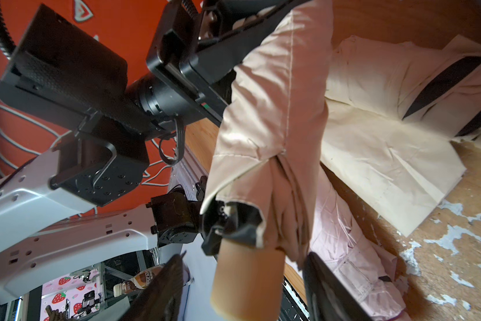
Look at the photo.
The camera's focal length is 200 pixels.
Prompt: Is the target, the cream umbrella at [289, 212], left or right of where the fingers are?
[a] right
[b] left
Response: [a] right

Prompt: Tell me if the cream sleeve at [274, 102] is further right than the fingers.
[a] Yes
[b] No
Response: [a] Yes

Prompt: In the approach direction, what's the distance between the fingertips and the cream sleeve at [274, 102]?
[a] 2.1 cm
[b] 3.2 cm
[c] 1.4 cm
[d] 4.9 cm
Response: [b] 3.2 cm

Prompt: Determine, in the wrist camera frame, whether the TCP must shift up or down to point straight at the cream umbrella at [289, 212].
[a] down
[b] up
Response: [b] up

Prompt: For this image, determine the depth of the cream umbrella at [289, 212].
[a] 15.0 cm
[b] 2.2 cm
[c] 7.9 cm
[d] 4.2 cm
Response: [c] 7.9 cm

